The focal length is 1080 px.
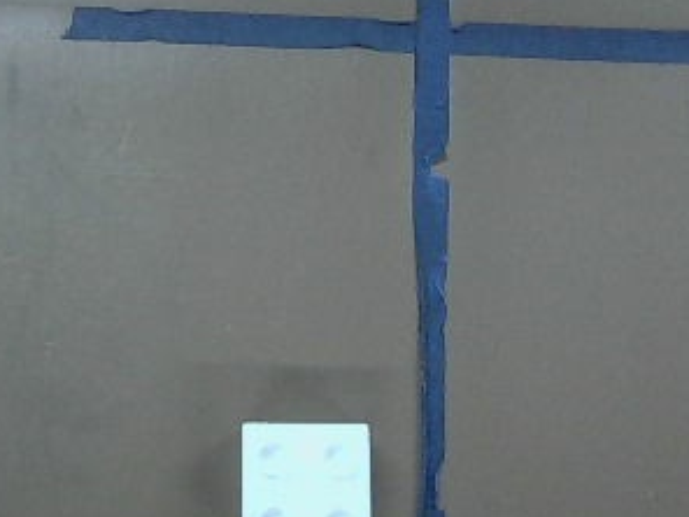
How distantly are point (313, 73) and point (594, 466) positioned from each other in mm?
132

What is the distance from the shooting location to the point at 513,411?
29.6 centimetres

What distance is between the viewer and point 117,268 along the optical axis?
29.3cm

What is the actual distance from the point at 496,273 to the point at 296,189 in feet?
0.195

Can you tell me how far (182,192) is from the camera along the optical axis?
29.9 cm

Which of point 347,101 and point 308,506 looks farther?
point 347,101

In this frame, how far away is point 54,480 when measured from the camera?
282 mm

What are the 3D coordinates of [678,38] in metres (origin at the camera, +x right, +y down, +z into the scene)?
(0.094, -0.063, 0.320)

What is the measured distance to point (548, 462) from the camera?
295 mm

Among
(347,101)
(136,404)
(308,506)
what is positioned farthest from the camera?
(347,101)

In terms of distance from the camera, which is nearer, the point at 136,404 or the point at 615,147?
the point at 136,404

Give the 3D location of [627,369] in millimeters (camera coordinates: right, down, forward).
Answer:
(75, 30, 302)

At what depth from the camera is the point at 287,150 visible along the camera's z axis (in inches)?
11.97

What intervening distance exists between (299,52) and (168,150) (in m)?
0.047

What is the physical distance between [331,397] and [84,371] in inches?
2.65

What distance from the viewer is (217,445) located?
0.287 metres

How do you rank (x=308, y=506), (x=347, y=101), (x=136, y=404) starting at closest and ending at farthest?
(x=308, y=506)
(x=136, y=404)
(x=347, y=101)

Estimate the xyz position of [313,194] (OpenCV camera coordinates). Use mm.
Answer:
(-9, -18, 302)

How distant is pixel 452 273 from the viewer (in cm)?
30.2

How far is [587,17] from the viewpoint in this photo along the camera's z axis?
0.319 m

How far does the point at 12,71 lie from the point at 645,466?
0.205 metres

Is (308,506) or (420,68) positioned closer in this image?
(308,506)

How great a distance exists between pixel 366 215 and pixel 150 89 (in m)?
0.071
